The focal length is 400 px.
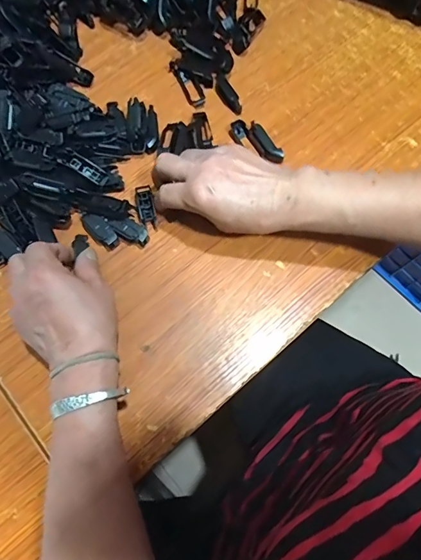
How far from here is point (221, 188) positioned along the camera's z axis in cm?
34.0

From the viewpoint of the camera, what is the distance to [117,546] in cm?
26.3

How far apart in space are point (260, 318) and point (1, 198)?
0.28m

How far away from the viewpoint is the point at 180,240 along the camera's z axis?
41.1 centimetres

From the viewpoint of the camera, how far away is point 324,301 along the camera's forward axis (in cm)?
39.6

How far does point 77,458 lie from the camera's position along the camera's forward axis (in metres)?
0.28

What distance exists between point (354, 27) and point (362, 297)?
64.8 cm

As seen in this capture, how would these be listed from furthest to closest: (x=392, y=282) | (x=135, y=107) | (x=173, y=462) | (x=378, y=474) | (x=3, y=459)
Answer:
(x=392, y=282)
(x=173, y=462)
(x=135, y=107)
(x=3, y=459)
(x=378, y=474)

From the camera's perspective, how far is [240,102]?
0.46 meters

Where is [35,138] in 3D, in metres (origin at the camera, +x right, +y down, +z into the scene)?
(-0.178, -0.144, 0.402)

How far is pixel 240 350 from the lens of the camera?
0.38 meters

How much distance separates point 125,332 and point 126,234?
0.320 ft

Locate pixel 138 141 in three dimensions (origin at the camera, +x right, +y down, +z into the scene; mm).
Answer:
(-79, -152, 433)

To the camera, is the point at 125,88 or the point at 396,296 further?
the point at 396,296

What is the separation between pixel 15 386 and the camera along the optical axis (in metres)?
0.36

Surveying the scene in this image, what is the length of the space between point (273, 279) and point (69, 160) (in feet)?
0.77

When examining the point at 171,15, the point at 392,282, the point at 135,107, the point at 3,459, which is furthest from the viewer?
the point at 392,282

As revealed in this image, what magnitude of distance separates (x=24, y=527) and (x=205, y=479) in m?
0.59

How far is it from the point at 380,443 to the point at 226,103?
0.39m

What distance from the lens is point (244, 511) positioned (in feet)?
1.26

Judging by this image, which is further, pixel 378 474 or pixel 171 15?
pixel 171 15

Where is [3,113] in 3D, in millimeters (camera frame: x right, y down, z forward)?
(-207, -167, 396)

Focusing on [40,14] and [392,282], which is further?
[392,282]
